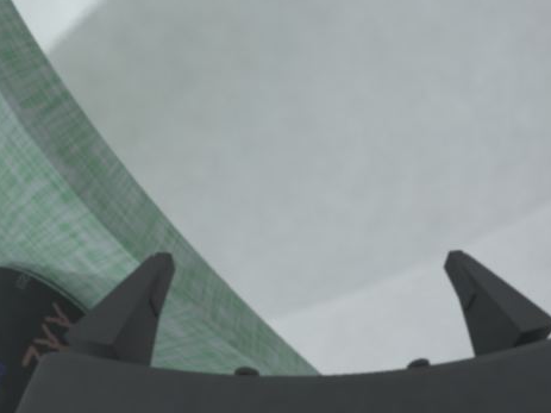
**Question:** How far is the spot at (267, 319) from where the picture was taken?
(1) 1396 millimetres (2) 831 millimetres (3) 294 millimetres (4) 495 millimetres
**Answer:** 1

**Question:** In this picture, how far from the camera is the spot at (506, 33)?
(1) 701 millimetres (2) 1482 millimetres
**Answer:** 1

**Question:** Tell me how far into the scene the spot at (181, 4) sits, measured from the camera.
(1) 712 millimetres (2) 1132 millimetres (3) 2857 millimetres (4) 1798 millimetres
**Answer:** 1

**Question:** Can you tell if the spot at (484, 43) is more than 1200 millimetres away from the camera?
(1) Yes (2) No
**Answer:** 2

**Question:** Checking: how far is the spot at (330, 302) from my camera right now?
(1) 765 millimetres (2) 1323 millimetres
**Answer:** 2

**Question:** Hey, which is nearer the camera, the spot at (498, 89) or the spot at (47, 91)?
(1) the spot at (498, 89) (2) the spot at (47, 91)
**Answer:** 2

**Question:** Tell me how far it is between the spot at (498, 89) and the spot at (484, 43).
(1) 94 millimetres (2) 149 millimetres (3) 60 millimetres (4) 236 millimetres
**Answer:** 2

